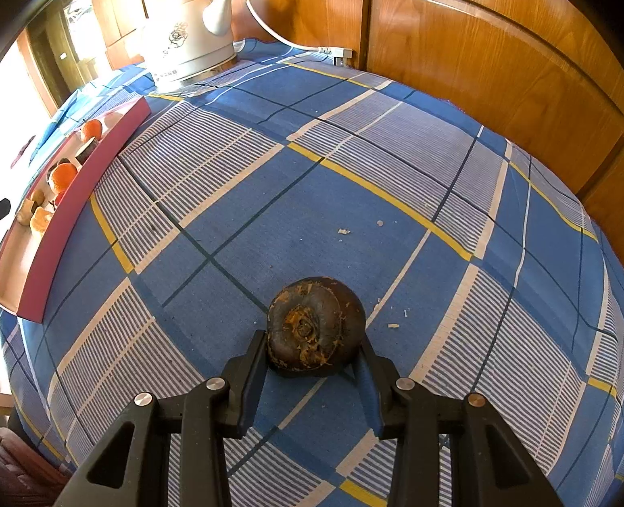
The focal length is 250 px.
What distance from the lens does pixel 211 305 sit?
0.128m

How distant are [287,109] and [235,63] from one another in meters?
0.223

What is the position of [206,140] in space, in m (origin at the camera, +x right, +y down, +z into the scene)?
(-0.095, -0.105, 0.196)

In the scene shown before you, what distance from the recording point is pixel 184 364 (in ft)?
0.363

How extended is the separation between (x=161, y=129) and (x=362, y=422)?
31.2cm

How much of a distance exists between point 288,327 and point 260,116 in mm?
203

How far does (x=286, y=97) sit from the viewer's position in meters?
0.230

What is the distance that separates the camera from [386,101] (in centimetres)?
23.1

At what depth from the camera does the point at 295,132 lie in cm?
19.9

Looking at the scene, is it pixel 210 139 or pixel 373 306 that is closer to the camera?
pixel 373 306

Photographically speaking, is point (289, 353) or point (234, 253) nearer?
point (289, 353)

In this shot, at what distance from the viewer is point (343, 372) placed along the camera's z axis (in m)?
0.112

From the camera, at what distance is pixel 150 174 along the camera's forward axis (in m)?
0.178

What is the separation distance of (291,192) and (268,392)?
0.409 ft

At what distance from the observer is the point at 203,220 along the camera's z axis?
15.5 centimetres

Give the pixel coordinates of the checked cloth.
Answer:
[355,158]

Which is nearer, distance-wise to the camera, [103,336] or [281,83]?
[103,336]

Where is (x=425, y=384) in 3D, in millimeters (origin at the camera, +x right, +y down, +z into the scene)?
(60, 68, 107)
